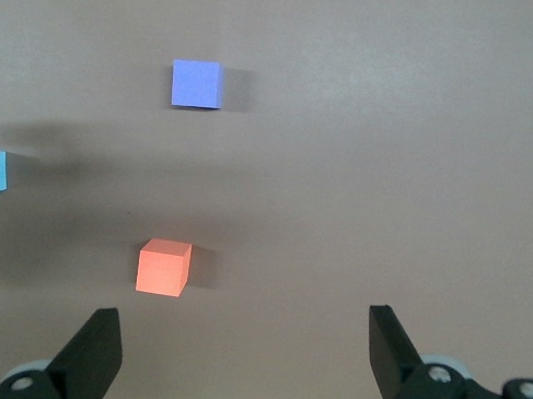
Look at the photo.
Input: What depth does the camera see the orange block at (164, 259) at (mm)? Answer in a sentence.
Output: The estimated depth of the orange block at (164, 259) from the camera is 592 millimeters.
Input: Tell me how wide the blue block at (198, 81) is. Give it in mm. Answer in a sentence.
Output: To grasp the blue block at (198, 81), the gripper must open about 65 millimeters.
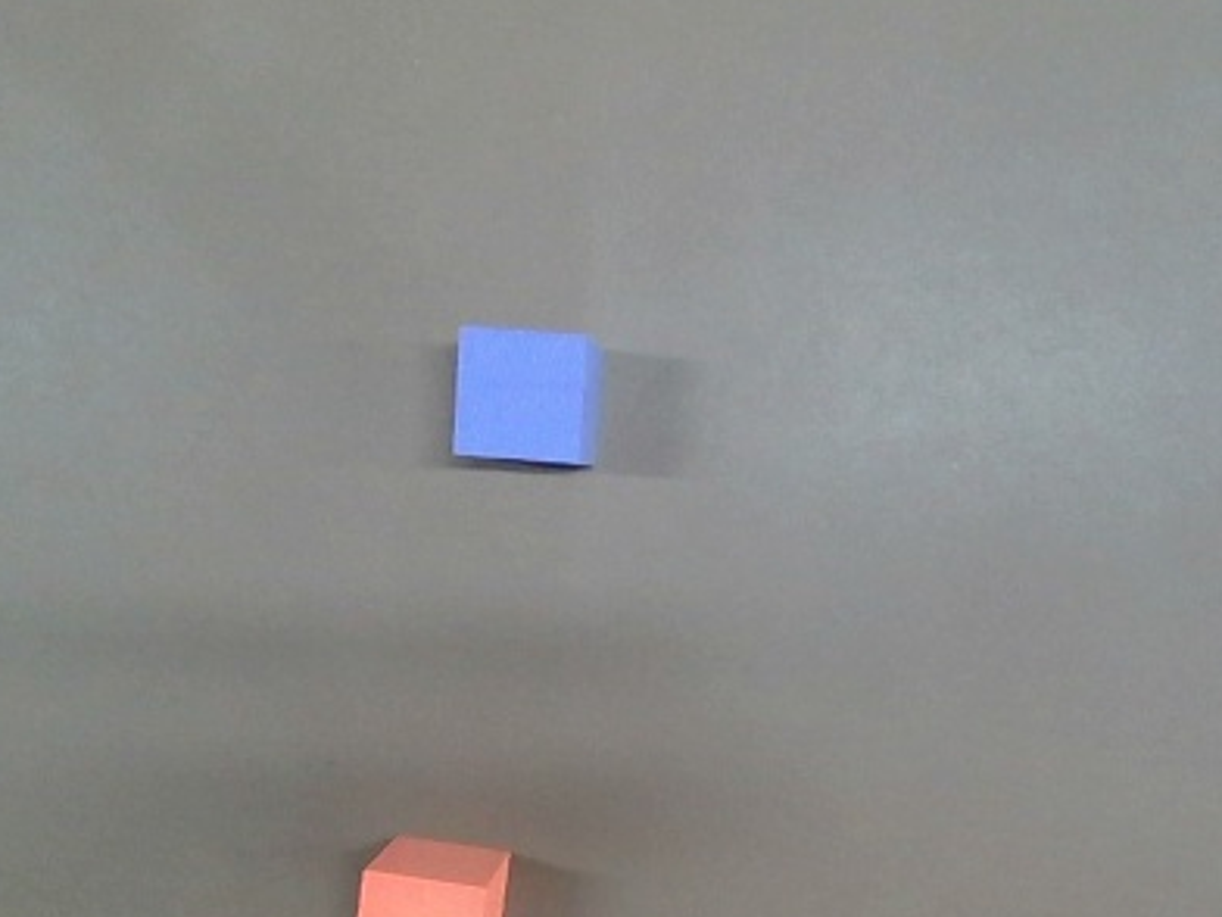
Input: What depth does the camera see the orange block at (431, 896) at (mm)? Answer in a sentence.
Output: The estimated depth of the orange block at (431, 896) from the camera is 592 millimeters.
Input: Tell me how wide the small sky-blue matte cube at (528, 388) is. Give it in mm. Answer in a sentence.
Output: To grasp the small sky-blue matte cube at (528, 388), the gripper must open about 68 millimeters.
